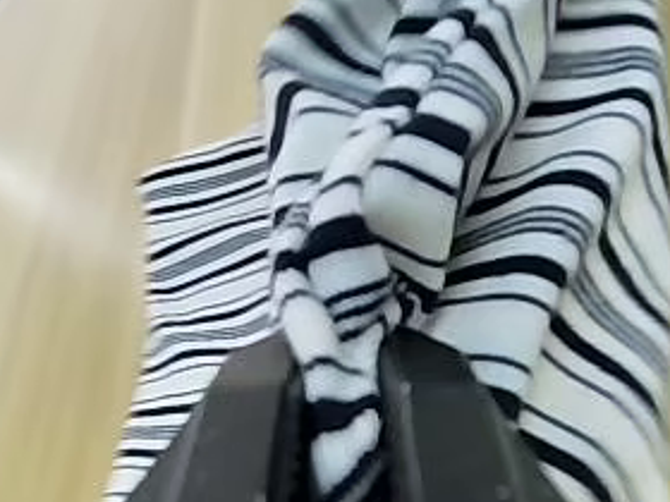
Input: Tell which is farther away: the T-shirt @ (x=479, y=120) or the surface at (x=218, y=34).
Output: the surface at (x=218, y=34)
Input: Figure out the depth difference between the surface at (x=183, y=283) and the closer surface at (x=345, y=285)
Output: 195 mm
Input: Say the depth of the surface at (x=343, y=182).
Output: 88 mm
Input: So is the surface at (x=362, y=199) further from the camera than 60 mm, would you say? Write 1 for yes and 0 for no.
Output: 1
